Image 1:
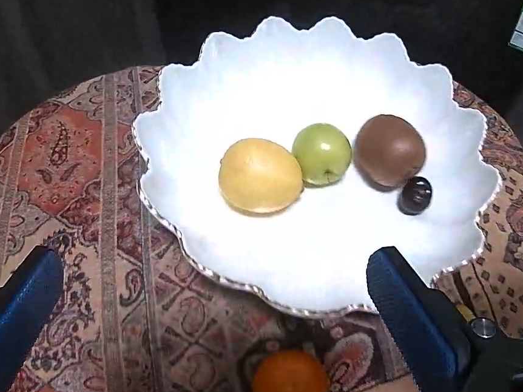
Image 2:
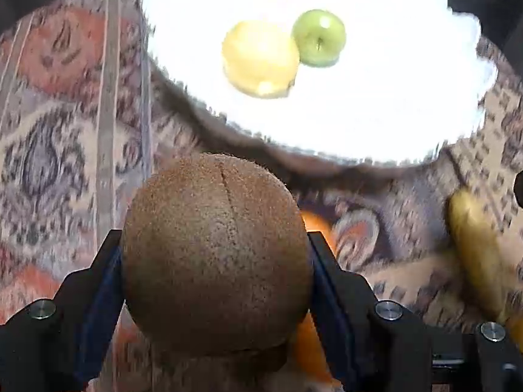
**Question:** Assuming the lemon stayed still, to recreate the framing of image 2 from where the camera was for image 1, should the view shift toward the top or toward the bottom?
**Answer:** toward the bottom

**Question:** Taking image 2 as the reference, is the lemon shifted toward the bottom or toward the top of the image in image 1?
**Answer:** toward the bottom

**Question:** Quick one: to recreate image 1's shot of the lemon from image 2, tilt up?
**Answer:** yes

